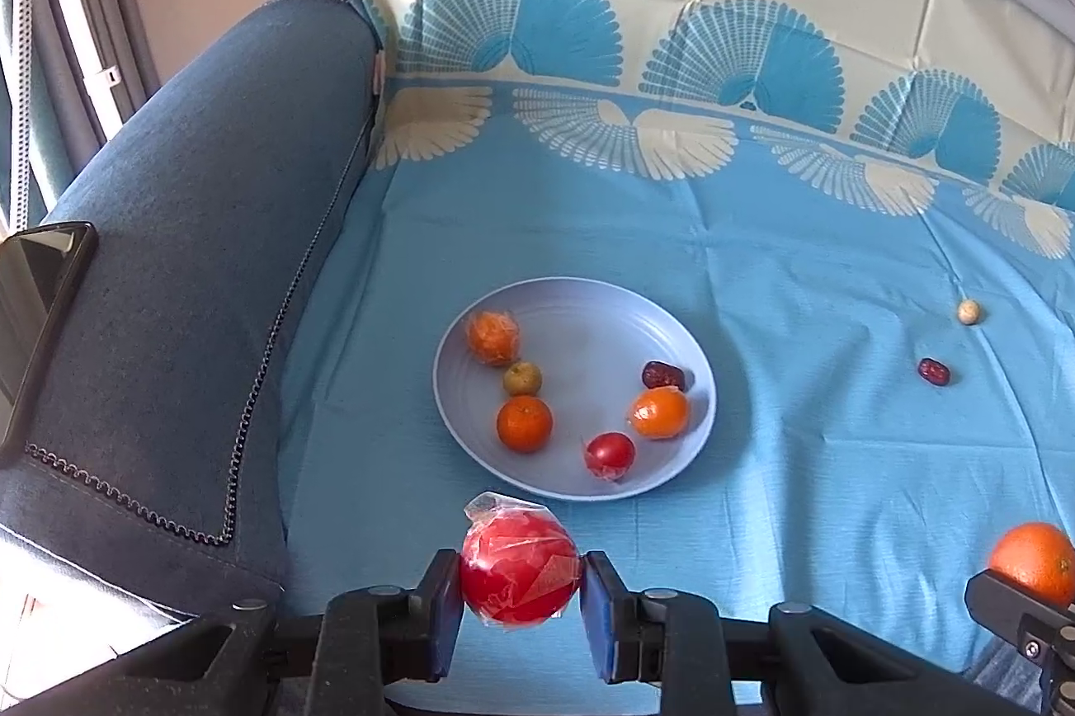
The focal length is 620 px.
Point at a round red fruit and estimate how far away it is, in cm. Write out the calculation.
Location: (609, 455)
Edges: (592, 472), (628, 437)
Apparent span = √((628 - 592)² + (472 - 437)²) = 50 px
True span ≈ 3.2 cm
Distance = focal length · true span / apparent span = 620 · 3.2 / 50 = 39.7 cm
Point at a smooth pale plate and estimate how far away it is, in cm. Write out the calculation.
Location: (591, 336)
Edges: (433, 388), (715, 388)
Apparent span = 715 - 433 = 282 px
True span ≈ 19.9 cm
Distance = focal length · true span / apparent span = 620 · 19.9 / 282 = 43.8 cm
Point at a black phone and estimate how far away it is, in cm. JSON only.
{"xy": [8, 288], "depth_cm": 25.2}
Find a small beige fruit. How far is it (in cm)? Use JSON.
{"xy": [522, 377], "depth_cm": 42.4}
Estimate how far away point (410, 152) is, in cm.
62.8
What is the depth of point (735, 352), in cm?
47.8
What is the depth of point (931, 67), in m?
0.591
